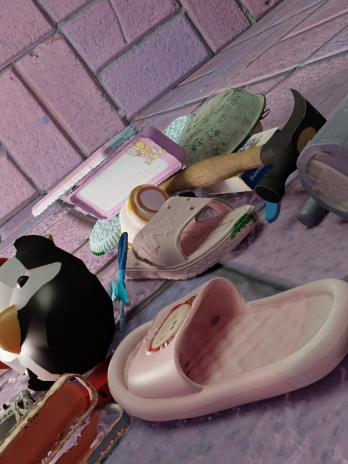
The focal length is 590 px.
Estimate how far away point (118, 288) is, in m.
0.645
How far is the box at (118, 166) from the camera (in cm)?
80.0
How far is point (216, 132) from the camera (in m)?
0.812
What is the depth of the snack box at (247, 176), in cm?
76.4
